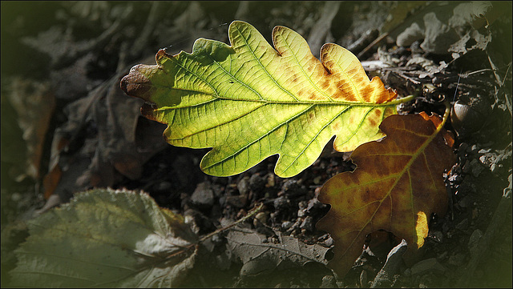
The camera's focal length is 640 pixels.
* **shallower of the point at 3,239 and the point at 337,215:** point at 337,215
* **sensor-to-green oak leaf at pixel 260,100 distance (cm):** 21.4
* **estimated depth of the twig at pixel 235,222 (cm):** 23.4
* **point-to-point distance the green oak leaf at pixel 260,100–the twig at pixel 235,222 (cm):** 4.9
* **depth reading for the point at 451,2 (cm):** 23.9
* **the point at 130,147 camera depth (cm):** 26.6
